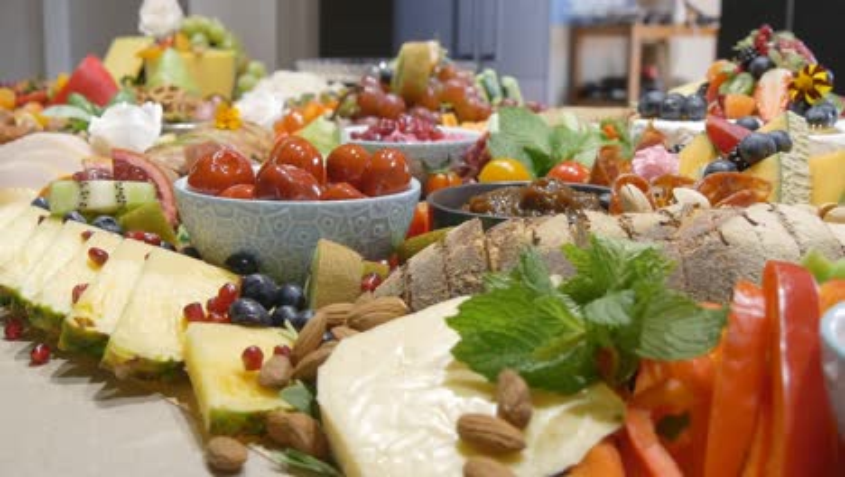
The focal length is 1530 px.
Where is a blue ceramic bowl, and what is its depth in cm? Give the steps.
Location: (293, 226)
Opposite edges: (186, 228), (408, 224)
Apparent span = √((408 - 186)² + (228 - 224)²) = 222 px
Physical span ≈ 11.2 cm
Distance = focal length × physical span / apparent span = 1530 × 11.2 / 222 = 77.2 cm
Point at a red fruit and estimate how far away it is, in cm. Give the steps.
Location: (152, 176)
Opposite edges: (114, 149), (177, 214)
Apparent span = √((177 - 114)² + (214 - 149)²) = 91 px
Physical span ≈ 5.3 cm
Distance = focal length × physical span / apparent span = 1530 × 5.3 / 91 = 89.1 cm
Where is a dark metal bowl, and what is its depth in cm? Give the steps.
Location: (463, 194)
Opposite edges: (430, 206), (609, 188)
Apparent span = √((609 - 430)² + (206 - 188)²) = 180 px
Physical span ≈ 9.8 cm
Distance = focal length × physical span / apparent span = 1530 × 9.8 / 180 = 83.3 cm
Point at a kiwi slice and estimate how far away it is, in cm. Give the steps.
Location: (334, 275)
Opposite edges: (327, 304), (340, 244)
Apparent span = √((340 - 327)² + (304 - 244)²) = 61 px
Physical span ≈ 2.9 cm
Distance = focal length × physical span / apparent span = 1530 × 2.9 / 61 = 72.7 cm
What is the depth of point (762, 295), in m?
0.588
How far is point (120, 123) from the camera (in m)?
1.066
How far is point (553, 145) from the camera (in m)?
1.006
